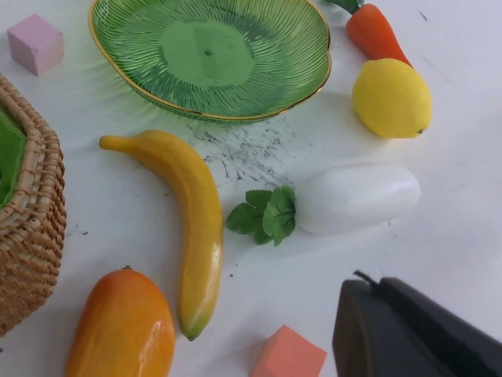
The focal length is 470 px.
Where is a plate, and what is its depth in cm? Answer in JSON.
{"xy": [224, 59], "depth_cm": 53.2}
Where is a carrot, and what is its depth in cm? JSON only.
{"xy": [368, 28], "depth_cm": 56.2}
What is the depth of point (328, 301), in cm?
39.3
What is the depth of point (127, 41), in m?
0.49
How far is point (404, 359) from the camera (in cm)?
8.3
